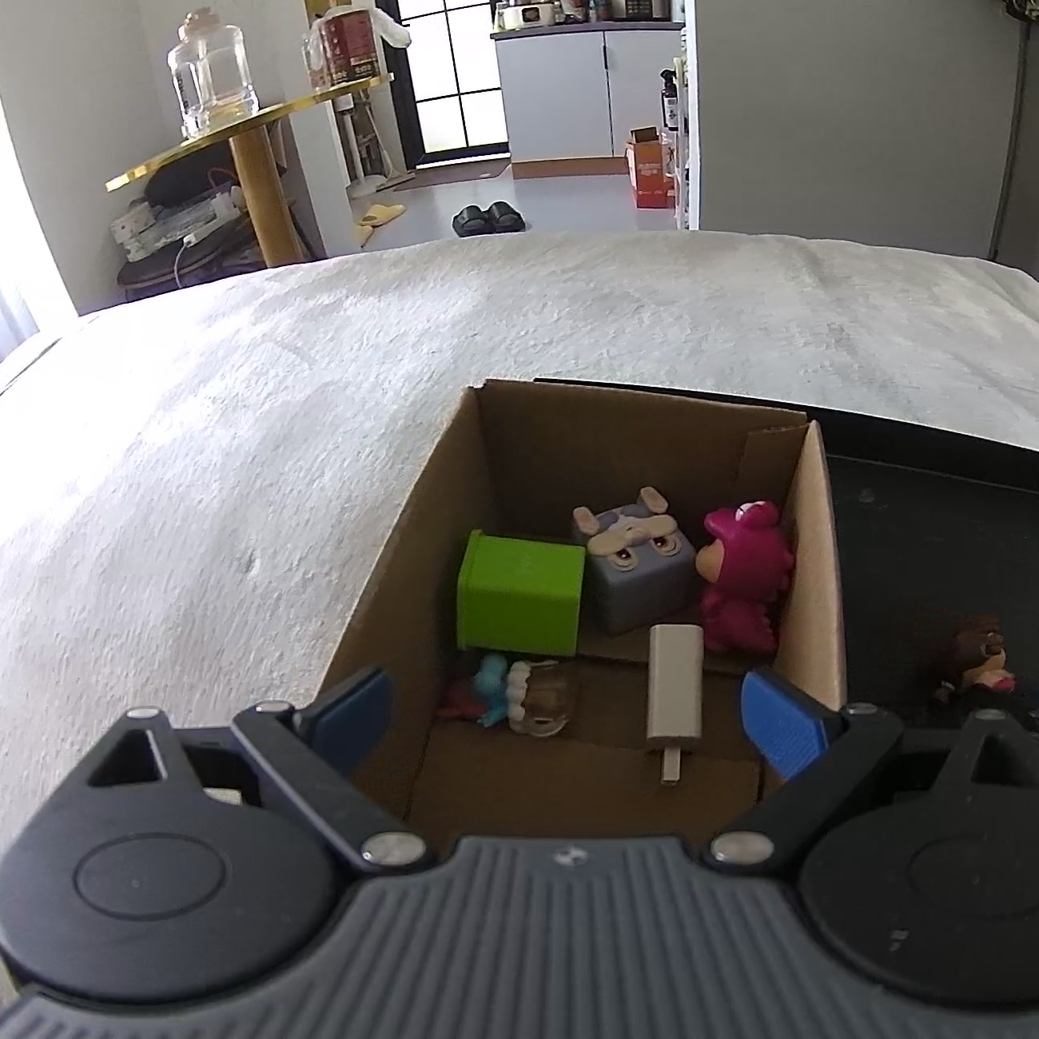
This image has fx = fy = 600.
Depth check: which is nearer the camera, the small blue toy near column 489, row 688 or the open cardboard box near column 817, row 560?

The open cardboard box

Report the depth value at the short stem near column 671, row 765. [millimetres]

212 mm

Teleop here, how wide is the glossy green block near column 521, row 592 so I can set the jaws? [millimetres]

48 mm

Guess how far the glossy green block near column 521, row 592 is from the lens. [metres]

0.231 m

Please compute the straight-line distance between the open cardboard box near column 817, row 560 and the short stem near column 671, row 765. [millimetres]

94 mm

